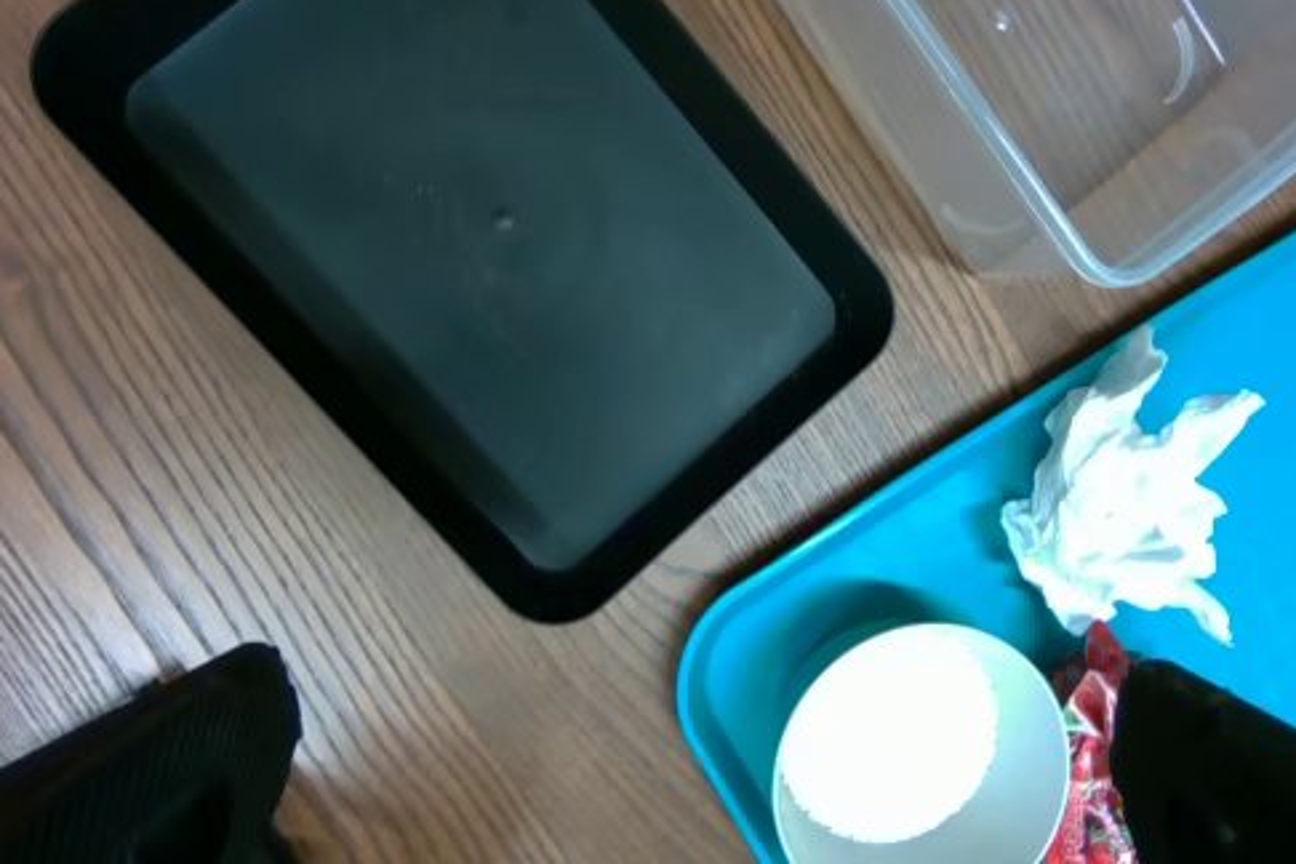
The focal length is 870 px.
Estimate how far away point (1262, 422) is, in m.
0.402
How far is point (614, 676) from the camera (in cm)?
35.8
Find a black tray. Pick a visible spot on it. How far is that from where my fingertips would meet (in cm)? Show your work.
Where the fingertips would meet: pixel (699, 694), depth: about 9.5 cm
Black tray: pixel (433, 145), depth: about 33.9 cm
Forward = object depth - fingertip depth = 33.9 - 9.5 = 24.4 cm
Right of the fingertips: about -10.7 cm
Down from the fingertips: about -12.9 cm
Total distance = sqrt(forward^2 + right^2 + down^2) = sqrt(24.4^2 + (-10.7)^2 + (-12.9)^2) = 29.6 cm
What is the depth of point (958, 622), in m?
0.380
